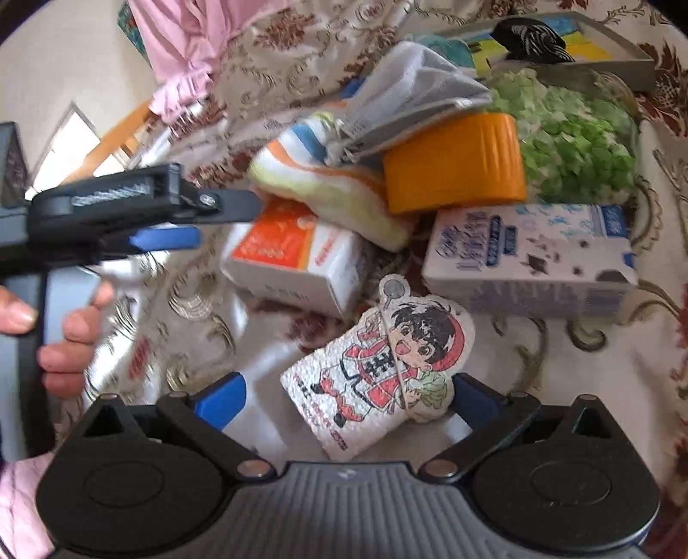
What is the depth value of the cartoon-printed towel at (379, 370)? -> Approximately 134 millimeters.
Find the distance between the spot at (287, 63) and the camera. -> Approximately 475 millimeters.
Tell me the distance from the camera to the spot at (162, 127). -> Approximately 569 millimeters.
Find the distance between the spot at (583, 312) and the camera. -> Approximately 128 millimeters.
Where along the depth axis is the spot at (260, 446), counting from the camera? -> Approximately 146 millimeters.
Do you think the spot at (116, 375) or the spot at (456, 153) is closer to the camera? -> The spot at (456, 153).
